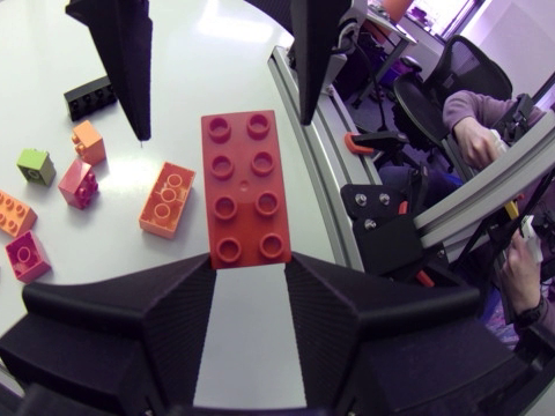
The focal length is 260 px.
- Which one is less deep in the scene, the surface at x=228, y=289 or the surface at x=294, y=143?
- The surface at x=228, y=289, I think.
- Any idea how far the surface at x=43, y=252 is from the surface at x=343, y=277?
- Around 223 millimeters, point to point.
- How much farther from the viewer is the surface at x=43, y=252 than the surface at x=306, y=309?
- Around 72 millimeters deeper.
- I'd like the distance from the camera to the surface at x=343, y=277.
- About 69 millimeters from the camera.
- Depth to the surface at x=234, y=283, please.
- Close to 221 millimeters.
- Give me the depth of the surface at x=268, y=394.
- It's about 186 millimeters away.
